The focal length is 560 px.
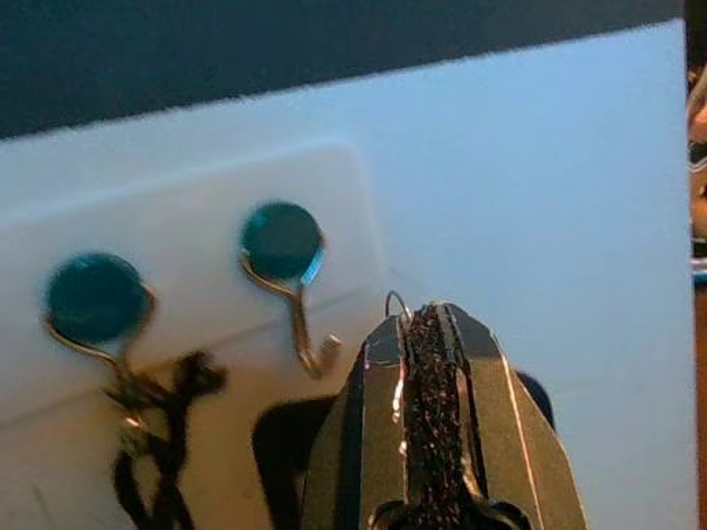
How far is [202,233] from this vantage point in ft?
0.411

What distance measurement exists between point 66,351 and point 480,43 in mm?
140

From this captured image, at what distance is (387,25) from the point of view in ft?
0.504

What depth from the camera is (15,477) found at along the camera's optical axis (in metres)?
0.110

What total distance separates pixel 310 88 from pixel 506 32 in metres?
0.073

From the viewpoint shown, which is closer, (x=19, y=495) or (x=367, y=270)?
(x=19, y=495)

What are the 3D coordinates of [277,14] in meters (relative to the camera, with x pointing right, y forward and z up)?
(-0.019, 0.138, 0.062)

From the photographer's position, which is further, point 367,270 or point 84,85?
point 367,270

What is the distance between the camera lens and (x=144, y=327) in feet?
0.389

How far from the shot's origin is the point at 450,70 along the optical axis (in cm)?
16.0

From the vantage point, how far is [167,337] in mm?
121

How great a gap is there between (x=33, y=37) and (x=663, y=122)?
0.677ft

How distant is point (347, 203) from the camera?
14.3 centimetres

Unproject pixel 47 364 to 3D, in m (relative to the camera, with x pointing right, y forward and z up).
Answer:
(-0.060, 0.111, -0.020)

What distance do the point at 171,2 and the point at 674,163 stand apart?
0.189 m

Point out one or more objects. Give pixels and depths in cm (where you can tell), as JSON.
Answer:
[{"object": "dark tangled cord", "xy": [165, 453]}, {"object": "bare hook", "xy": [284, 263], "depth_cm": 13.2}]

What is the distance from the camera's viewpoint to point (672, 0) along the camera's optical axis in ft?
0.685
